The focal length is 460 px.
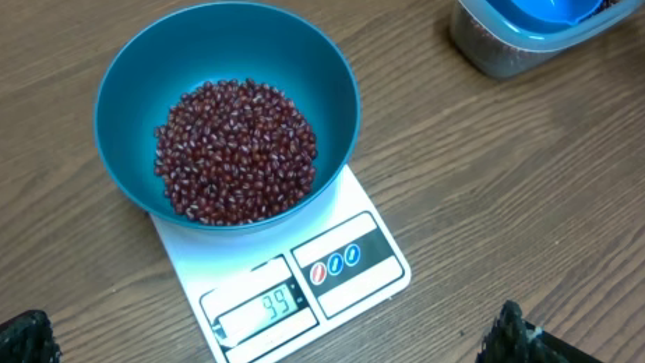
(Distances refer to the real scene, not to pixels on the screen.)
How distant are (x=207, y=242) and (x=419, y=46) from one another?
0.278m

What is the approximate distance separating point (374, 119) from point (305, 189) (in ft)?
0.398

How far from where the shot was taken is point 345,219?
0.347 metres

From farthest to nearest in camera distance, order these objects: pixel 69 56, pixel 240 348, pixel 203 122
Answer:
pixel 69 56, pixel 203 122, pixel 240 348

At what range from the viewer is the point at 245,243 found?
330 mm

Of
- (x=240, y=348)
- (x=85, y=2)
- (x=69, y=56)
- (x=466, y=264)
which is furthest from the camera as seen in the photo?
(x=85, y=2)

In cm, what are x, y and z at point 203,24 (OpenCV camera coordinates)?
(-8.7, -11.4, 32.1)

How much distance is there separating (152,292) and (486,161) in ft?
0.968

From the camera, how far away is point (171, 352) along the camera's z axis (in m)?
0.316

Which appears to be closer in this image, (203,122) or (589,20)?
(203,122)

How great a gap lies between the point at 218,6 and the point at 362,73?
0.162 m

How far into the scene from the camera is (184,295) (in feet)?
1.090

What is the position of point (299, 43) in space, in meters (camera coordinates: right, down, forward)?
(-0.017, -0.100, 0.329)

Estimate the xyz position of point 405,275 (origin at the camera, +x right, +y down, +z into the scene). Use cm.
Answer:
(6.0, 6.9, 34.1)

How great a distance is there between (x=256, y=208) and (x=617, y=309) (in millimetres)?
284

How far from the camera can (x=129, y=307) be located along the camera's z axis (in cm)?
32.4

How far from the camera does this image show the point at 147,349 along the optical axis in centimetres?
31.4

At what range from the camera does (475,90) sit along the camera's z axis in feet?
1.422

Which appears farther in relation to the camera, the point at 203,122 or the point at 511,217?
the point at 511,217

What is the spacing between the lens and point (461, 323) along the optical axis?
1.138 ft

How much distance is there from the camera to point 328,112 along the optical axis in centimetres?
33.8

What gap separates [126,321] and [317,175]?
0.177 meters

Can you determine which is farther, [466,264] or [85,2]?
[85,2]
